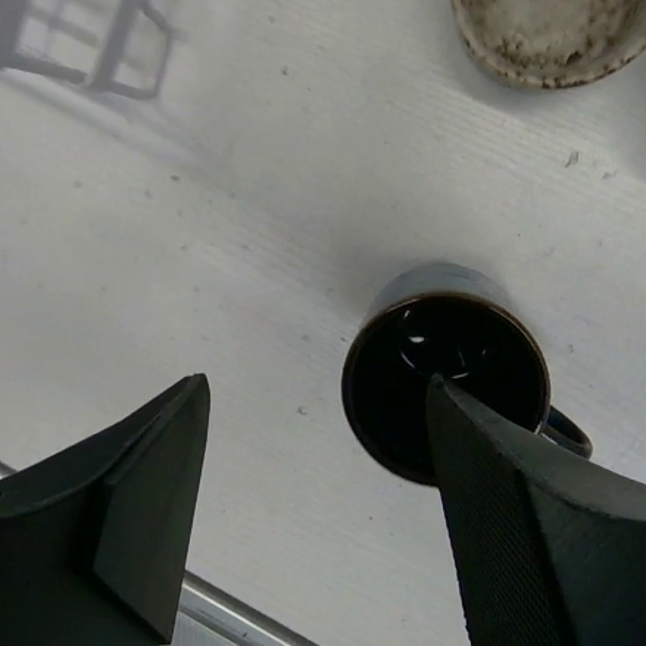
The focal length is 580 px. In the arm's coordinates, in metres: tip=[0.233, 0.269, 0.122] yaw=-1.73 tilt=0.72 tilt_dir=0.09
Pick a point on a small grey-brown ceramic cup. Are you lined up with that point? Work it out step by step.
Small grey-brown ceramic cup: pixel (554, 13)
Spot straight below the gripper: (370, 296)
Error right in the picture ≈ 0.068 m
Error up in the picture ≈ 0.112 m
Picture right, in the arm's axes = (cos(yaw), sin(yaw)) = (cos(-1.73), sin(-1.73)) = (-0.159, -0.987)
Picture up, in the arm's axes = (-sin(yaw), cos(yaw)) = (0.987, -0.159)
Move = error right × picture right + error up × picture up = 0.068 × (-0.159, -0.987) + 0.112 × (0.987, -0.159) = (0.100, -0.085) m
Target = tip + move = (0.233, 0.269) + (0.100, -0.085) = (0.333, 0.184) m
Length of the move = √(0.100² + (-0.085)²) = 0.131 m
Lined up (within 0.02 m)? 0.131 ≥ 0.02, so no
